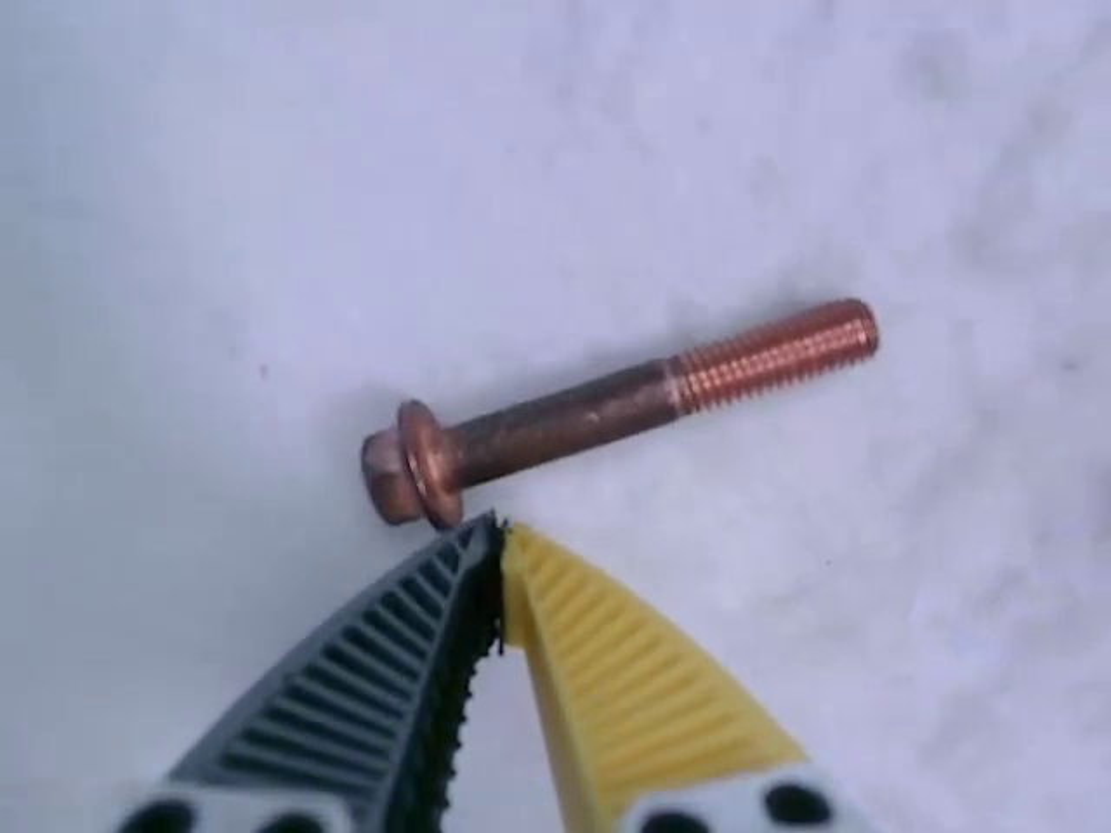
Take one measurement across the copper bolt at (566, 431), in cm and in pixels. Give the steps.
Physical span ≈ 7.2 cm
Opposite edges: (365, 480), (833, 368)
Span in pixels = √((833 - 365)² + (480 - 368)²) = 481 px
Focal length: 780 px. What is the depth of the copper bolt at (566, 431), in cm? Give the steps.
Depth = focal length × physical span / span in pixels = 780 × 7.2 / 481 = 11.7 cm
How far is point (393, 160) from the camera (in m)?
0.113
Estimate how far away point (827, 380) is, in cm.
11.9
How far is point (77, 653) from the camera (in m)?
0.144
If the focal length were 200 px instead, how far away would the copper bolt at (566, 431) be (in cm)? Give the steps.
Depth = focal length × physical span / span in pixels = 200 × 7.2 / 481 = 3.0 cm
